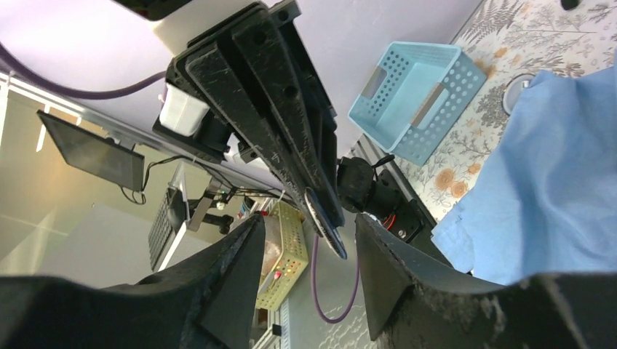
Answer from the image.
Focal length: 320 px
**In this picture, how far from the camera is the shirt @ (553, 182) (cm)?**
Roughly 29.0 cm

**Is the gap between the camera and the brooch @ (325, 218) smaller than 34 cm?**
Yep

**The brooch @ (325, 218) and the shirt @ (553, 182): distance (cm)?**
Roughly 24.4 cm

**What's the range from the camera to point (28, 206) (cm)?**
Roughly 260.2 cm

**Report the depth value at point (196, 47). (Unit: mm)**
Roughly 169 mm

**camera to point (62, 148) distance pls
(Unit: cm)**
Roughly 75.1 cm

